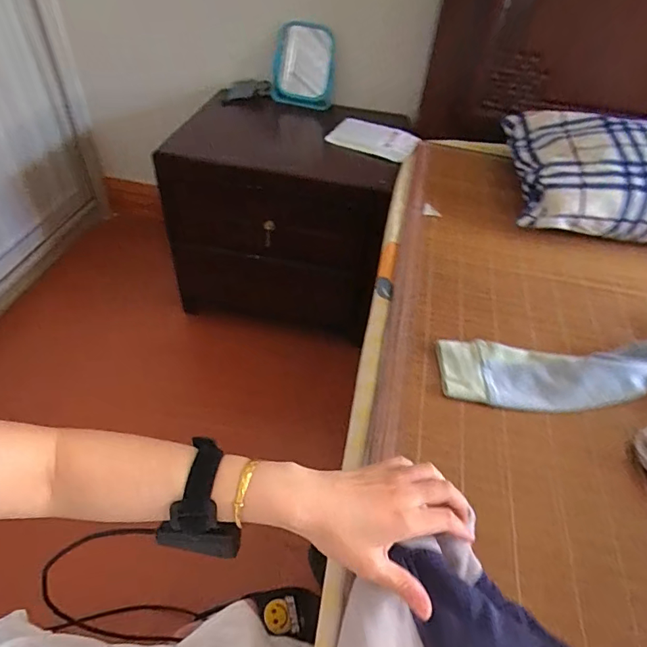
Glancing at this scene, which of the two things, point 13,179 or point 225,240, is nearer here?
point 225,240

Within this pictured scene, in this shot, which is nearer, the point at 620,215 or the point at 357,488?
the point at 357,488

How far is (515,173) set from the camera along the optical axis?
91.2 cm

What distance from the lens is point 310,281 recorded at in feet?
3.809

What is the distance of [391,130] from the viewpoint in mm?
1045

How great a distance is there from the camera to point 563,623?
396mm

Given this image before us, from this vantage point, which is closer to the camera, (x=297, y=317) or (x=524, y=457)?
(x=524, y=457)

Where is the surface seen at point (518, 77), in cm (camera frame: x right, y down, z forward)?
(41.8, -52.6, 96.3)

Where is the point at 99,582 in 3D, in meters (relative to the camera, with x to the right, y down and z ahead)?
(-0.415, 0.480, 0.834)

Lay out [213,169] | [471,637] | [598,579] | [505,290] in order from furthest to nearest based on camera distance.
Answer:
[213,169] > [505,290] > [598,579] > [471,637]

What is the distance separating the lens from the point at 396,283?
2.288 feet

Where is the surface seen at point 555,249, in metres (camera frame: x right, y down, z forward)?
(0.400, -0.128, 0.776)

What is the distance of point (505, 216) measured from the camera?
2.739 feet

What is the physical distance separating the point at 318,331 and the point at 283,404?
0.252 m

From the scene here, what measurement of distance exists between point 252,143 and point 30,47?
0.765 metres

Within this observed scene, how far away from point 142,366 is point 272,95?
0.826m

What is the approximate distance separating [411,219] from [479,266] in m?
0.159

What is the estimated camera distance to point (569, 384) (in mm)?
562

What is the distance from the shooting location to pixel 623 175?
29.47 inches

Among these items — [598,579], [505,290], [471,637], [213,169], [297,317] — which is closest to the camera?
[471,637]

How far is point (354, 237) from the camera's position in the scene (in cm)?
104.9

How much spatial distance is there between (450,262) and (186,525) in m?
0.565

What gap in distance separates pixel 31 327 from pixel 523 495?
122.8 cm
